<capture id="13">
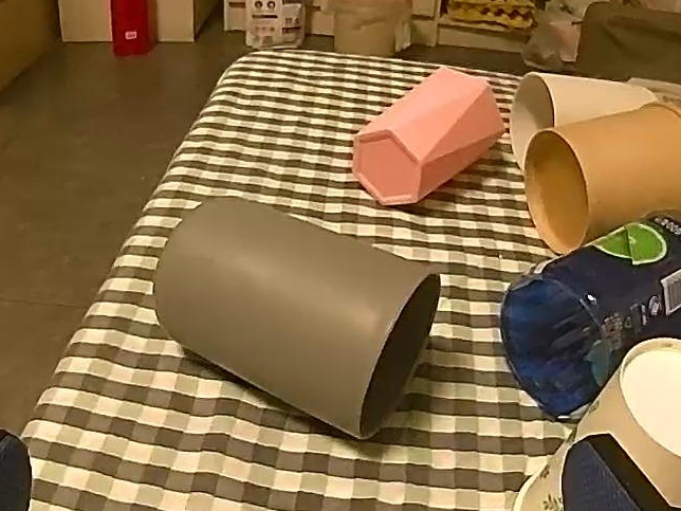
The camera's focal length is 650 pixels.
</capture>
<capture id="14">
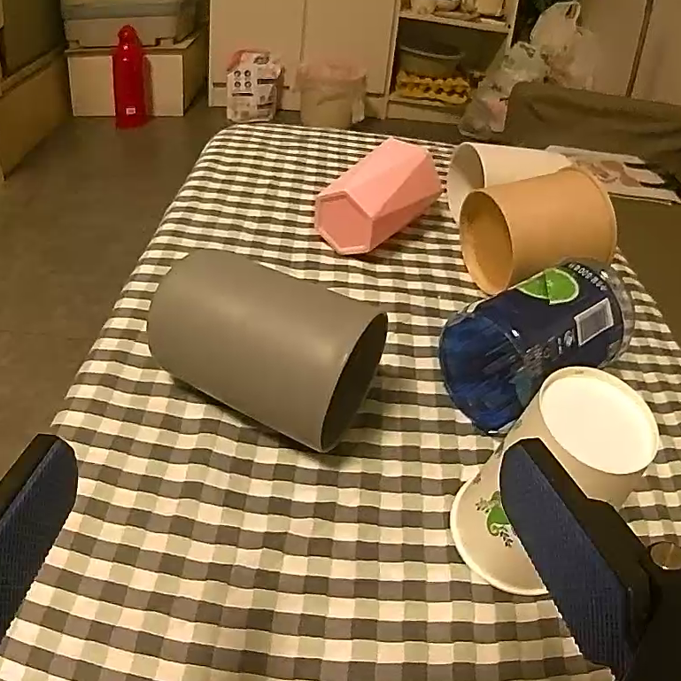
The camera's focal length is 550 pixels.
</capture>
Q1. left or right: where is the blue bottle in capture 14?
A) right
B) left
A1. A)

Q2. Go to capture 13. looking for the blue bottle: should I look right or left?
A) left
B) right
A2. B)

